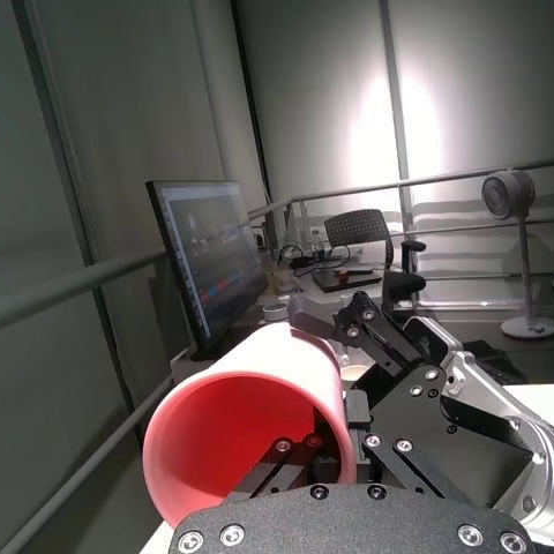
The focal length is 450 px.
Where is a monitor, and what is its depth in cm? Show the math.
Position in the image: (202, 216)
Edges: (191, 182), (234, 321)
Apparent span = sqrt((234 - 191)^2 + (321 - 182)^2) = 145 px
Actual span ≈ 35.9 cm
Depth = focal length * actual span / apparent span = 450 * 35.9 / 145 = 111.4 cm
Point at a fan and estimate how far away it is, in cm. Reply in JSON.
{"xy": [508, 191], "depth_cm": 233.6}
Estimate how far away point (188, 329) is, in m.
1.314
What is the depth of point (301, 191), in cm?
308.5
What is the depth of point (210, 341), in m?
0.986
